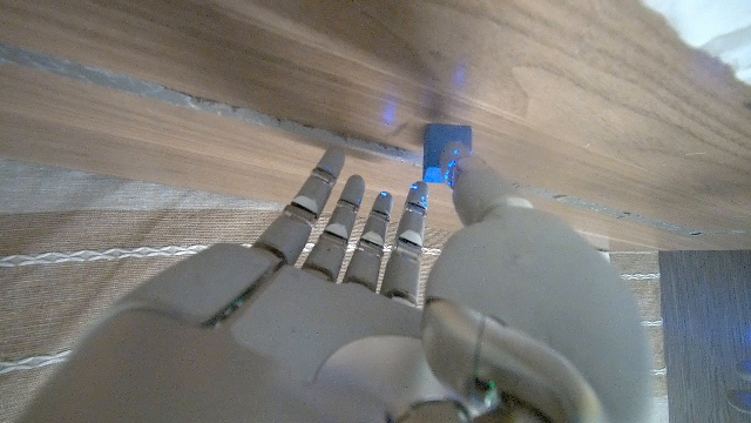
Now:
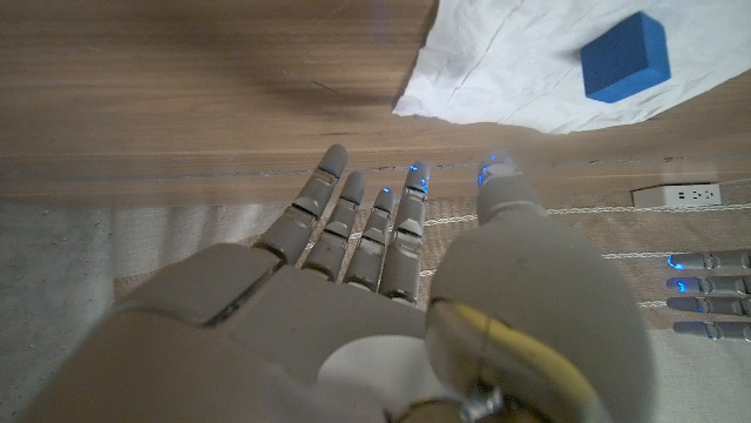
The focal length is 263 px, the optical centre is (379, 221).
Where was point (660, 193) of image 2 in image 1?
hidden
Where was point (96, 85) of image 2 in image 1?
out of view
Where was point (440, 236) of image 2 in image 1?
hidden
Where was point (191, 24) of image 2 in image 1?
out of view
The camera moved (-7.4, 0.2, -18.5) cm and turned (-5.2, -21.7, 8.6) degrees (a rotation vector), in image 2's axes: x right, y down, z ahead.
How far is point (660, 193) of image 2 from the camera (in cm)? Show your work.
Match in image 1: hidden, so can't triangulate
Depth by eye ≈ 56.7 cm
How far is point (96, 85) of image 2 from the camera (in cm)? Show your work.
Match in image 1: out of view, so can't triangulate
Depth by eye ≈ 15.4 cm
